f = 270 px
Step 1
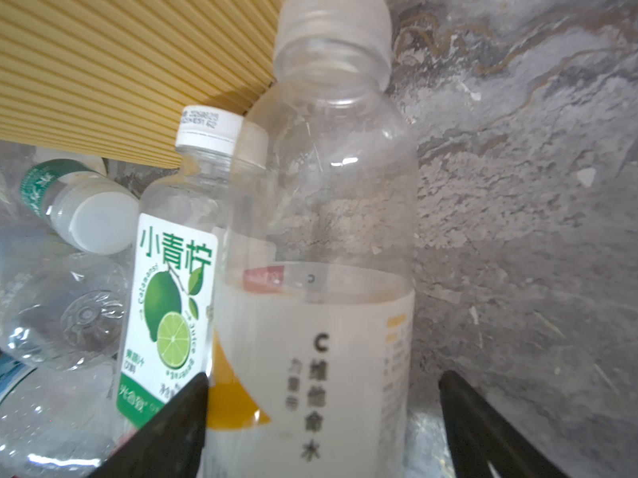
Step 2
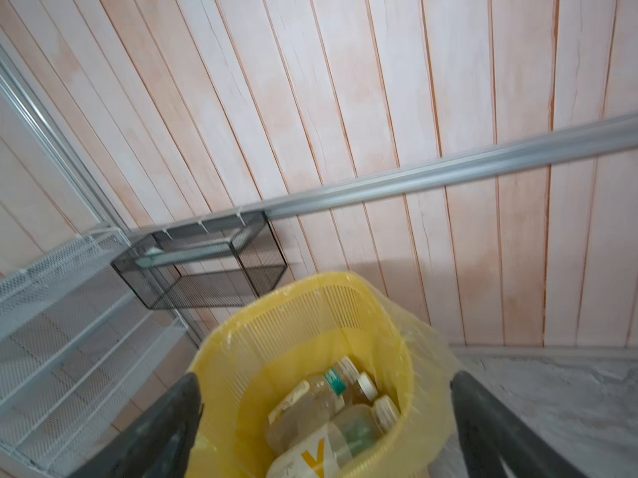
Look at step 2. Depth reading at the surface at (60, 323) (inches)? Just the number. 23.0
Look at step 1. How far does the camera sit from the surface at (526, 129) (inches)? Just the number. 3.8
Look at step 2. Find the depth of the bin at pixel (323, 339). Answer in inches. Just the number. 17.7
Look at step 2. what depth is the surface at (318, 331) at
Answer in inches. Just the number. 17.4
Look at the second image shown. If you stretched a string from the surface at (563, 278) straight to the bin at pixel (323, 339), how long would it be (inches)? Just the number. 16.7
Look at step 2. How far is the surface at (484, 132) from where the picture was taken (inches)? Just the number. 15.1
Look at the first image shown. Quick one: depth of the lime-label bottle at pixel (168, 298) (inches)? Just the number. 4.8
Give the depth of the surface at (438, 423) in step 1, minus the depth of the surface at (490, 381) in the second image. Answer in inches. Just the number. -14.9
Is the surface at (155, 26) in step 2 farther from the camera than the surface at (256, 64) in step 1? Yes
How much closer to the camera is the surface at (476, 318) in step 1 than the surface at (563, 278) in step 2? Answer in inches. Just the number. 13.7
